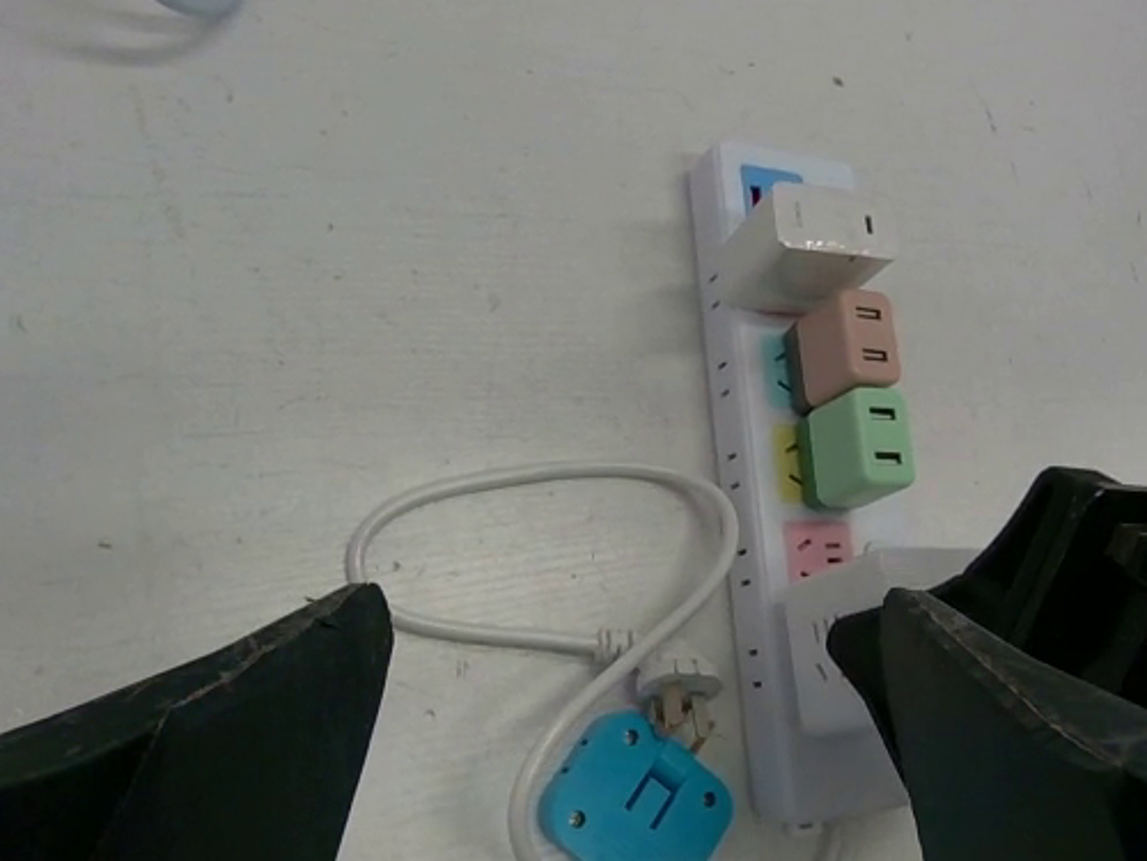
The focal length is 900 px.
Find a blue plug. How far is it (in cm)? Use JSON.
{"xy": [631, 807], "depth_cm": 33.3}
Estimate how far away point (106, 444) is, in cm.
30.5
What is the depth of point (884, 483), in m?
0.34
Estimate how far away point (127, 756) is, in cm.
7.9
